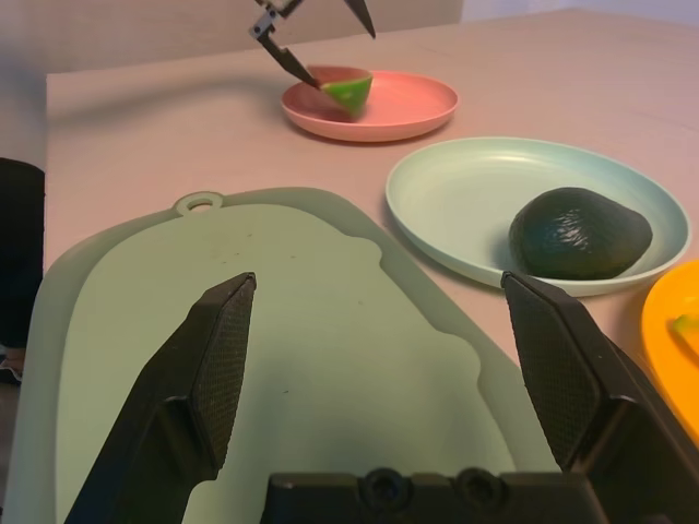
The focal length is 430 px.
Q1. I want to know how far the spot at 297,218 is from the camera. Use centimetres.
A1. 29.0

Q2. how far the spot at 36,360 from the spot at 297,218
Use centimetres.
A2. 16.3

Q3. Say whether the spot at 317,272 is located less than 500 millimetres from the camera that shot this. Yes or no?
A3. yes

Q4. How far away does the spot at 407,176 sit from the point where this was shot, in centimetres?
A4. 31.5

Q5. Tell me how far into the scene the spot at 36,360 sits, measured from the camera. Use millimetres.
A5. 194

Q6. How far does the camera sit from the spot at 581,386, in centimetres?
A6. 8.4

